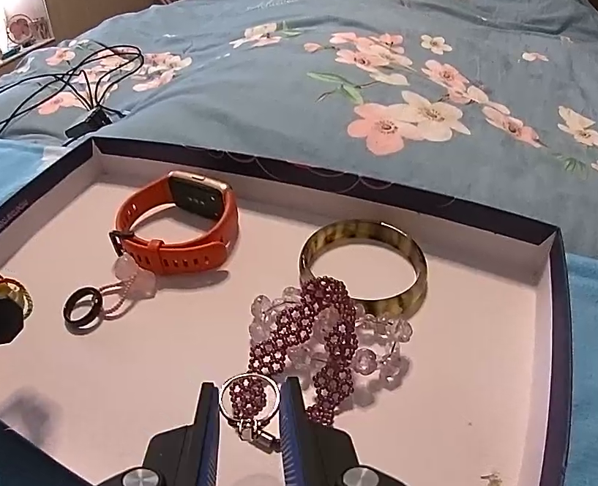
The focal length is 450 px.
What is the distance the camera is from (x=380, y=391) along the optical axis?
0.557 ft

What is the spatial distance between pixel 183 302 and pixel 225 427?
70 mm

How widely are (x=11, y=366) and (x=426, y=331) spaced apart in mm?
194

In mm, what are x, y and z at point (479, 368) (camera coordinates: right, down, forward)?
(78, 51, 176)

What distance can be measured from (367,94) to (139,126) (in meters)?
0.27

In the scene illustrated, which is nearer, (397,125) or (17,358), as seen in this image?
(17,358)

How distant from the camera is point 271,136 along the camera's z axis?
457mm

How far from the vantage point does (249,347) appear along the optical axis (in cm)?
18.7

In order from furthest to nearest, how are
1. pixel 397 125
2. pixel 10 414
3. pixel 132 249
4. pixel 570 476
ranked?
1. pixel 397 125
2. pixel 132 249
3. pixel 10 414
4. pixel 570 476

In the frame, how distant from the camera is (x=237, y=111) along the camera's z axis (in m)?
0.49

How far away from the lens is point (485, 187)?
39.7cm

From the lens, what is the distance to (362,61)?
580 mm

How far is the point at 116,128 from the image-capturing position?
52.0 cm

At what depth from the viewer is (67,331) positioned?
19.3cm

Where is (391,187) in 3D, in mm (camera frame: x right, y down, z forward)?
(48, -29, 229)

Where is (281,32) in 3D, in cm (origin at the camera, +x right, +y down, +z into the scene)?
(-2.2, -37.3, 73.5)

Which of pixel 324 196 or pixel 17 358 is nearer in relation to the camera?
pixel 17 358

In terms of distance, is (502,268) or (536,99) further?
(536,99)

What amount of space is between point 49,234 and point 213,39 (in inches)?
29.86

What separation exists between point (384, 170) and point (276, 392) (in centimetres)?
29.4

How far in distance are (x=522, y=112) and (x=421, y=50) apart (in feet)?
0.69

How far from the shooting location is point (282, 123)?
18.34 inches

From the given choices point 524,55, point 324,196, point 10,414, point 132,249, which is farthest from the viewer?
point 524,55
